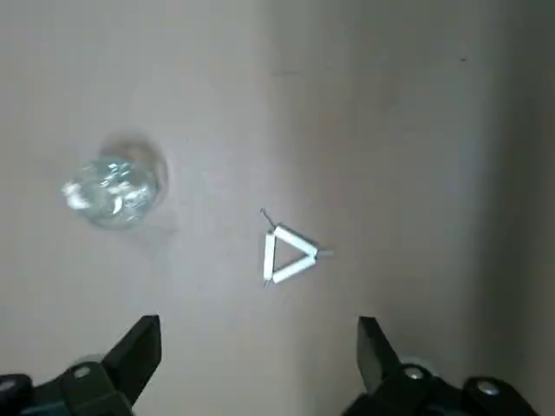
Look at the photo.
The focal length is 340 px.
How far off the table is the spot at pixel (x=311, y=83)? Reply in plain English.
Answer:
Its height is 0.0 cm.
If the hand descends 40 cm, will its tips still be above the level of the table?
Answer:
No
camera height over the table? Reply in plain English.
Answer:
It's 37.4 cm up.
